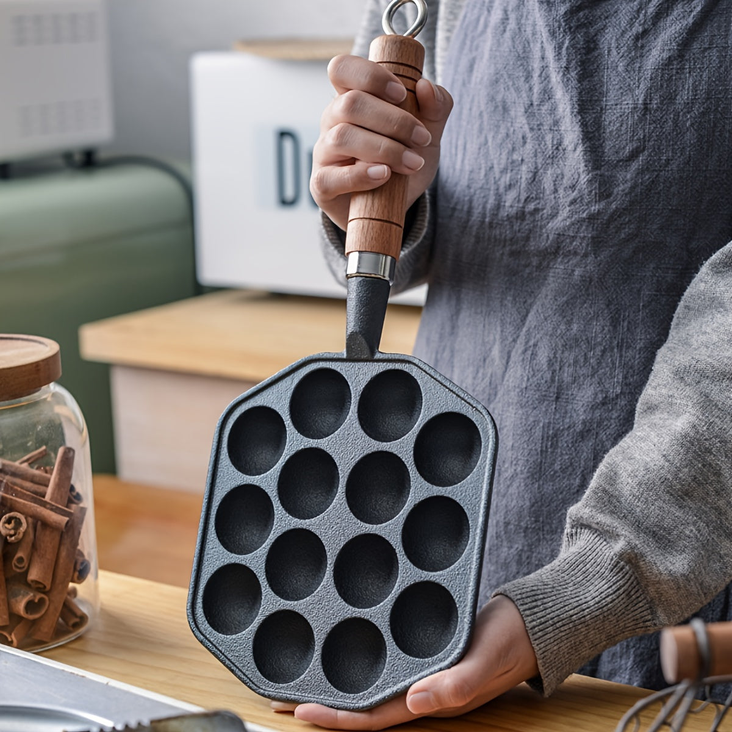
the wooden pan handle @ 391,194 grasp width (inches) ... 1.4
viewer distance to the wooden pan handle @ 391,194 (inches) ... 37.1
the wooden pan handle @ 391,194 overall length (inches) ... 5.2
